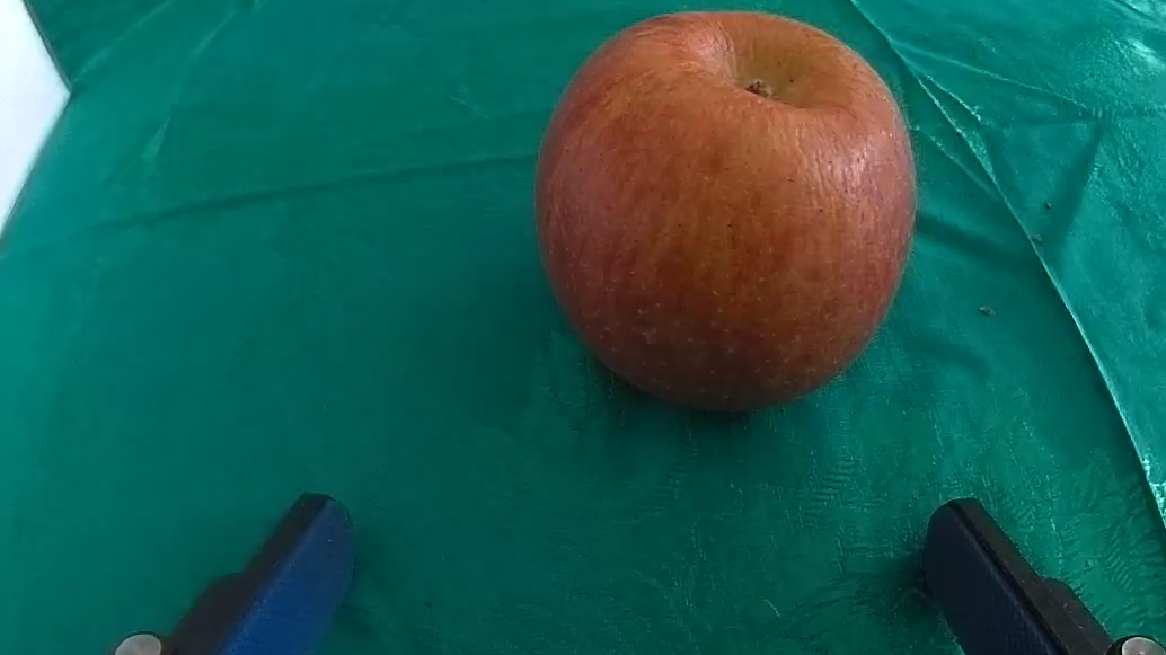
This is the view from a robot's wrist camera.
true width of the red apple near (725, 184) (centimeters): 5.7
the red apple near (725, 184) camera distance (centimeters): 8.8
